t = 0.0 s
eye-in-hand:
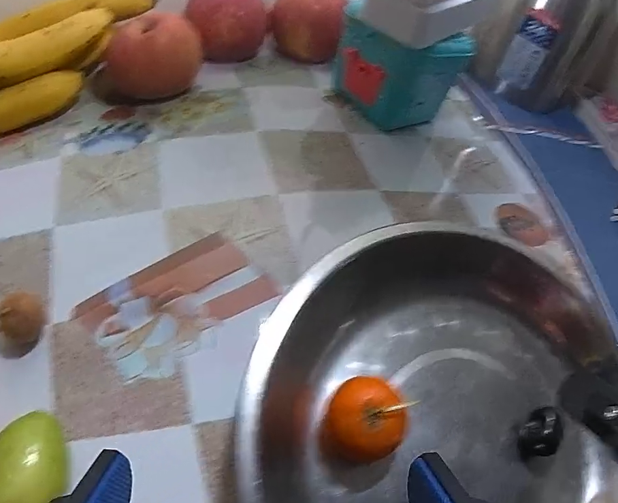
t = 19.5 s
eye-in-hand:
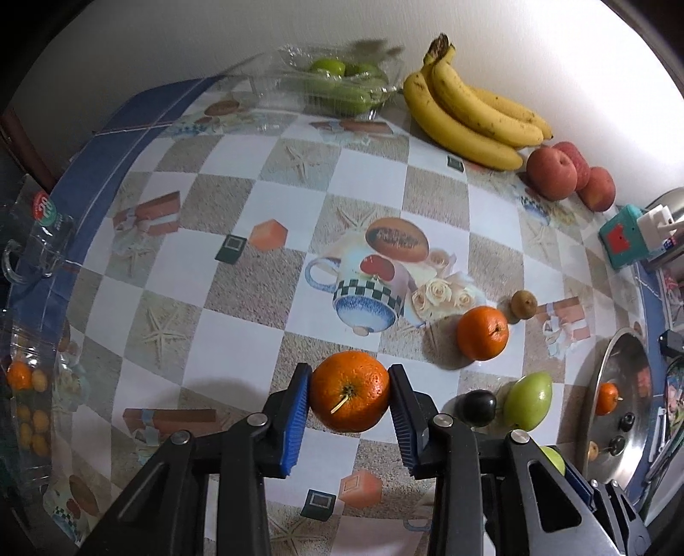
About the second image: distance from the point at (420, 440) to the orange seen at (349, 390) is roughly 3.7 cm
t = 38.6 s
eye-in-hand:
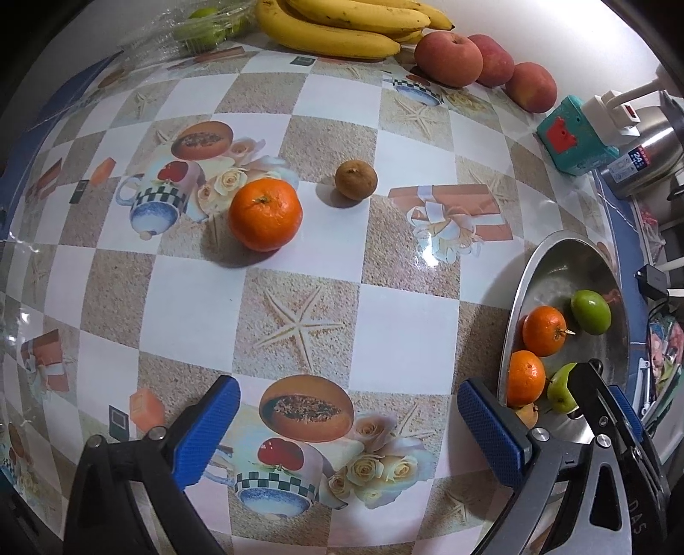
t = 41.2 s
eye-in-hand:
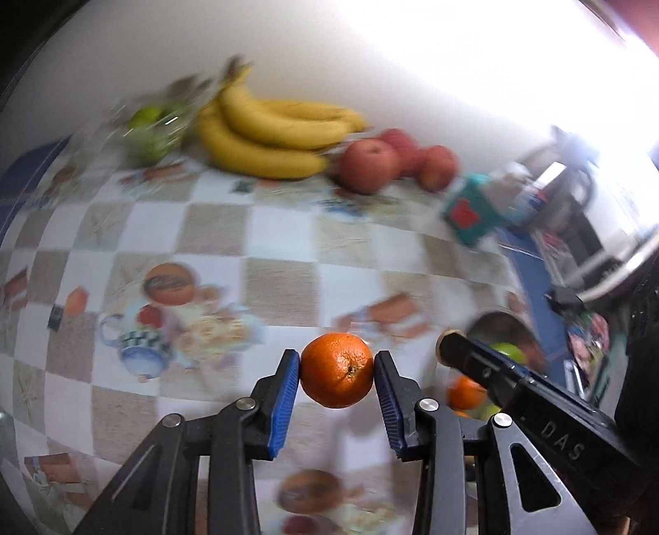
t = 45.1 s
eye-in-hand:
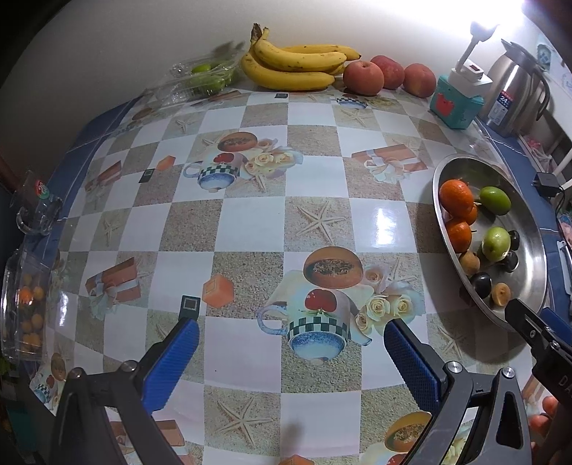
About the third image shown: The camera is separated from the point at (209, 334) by 13.4 cm.
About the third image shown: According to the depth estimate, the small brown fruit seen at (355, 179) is 13.8 cm from the camera.
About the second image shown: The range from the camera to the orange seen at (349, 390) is 9.9 cm.
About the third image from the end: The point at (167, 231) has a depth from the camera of 13.7 cm.
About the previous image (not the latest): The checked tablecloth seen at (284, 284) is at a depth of 21.6 cm.
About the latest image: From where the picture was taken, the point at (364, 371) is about 14.8 cm away.
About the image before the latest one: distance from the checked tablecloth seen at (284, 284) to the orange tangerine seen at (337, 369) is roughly 12.0 cm
